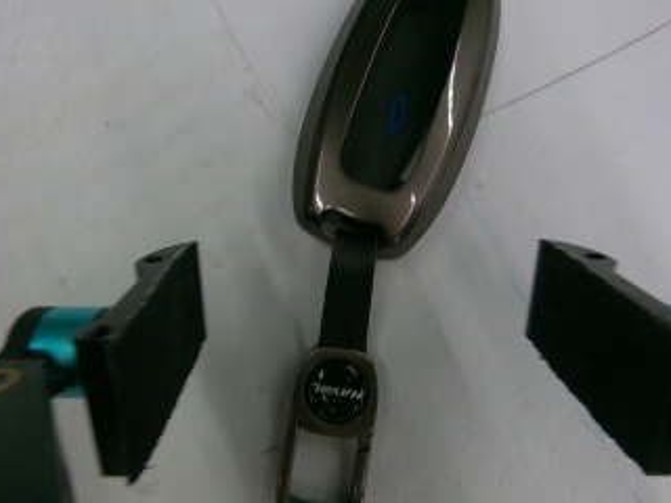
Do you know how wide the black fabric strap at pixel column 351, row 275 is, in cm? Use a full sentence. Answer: The physical width of the black fabric strap at pixel column 351, row 275 comes out to 1 cm.
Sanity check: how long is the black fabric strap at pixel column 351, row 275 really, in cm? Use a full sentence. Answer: The length of the black fabric strap at pixel column 351, row 275 is about 3 cm.
